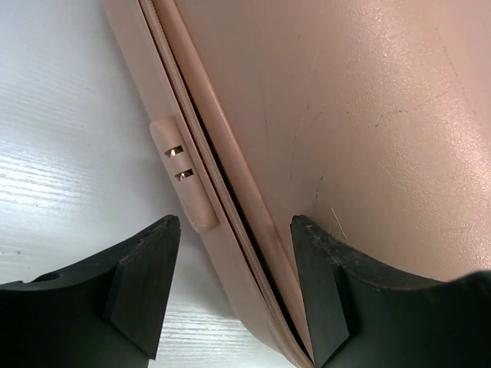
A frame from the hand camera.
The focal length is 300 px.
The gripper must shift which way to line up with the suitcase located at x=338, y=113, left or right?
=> right
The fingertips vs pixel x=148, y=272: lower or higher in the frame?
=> higher
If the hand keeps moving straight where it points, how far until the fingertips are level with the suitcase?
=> around 0.016 m
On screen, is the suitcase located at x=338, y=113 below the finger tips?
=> no
